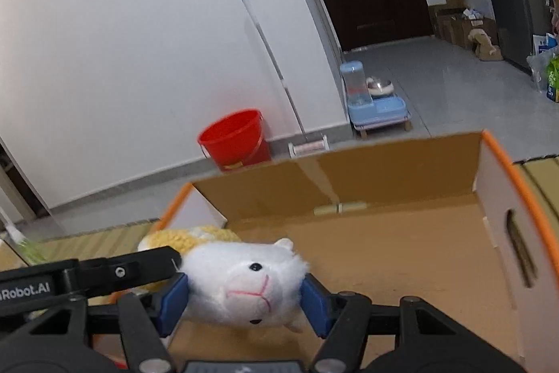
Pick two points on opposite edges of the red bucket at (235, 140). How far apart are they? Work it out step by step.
Actual span ≈ 29.7 cm
Edge pixels: (202, 149), (264, 132)
Apparent span = √((264 − 202)² + (149 − 132)²) = 64 px
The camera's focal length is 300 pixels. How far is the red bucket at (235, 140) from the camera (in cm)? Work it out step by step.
Depth = focal length × actual span ÷ apparent span = 300 × 29.7 ÷ 64 = 139.2 cm
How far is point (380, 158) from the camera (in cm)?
26.4
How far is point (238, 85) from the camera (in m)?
1.401
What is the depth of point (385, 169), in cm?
26.8
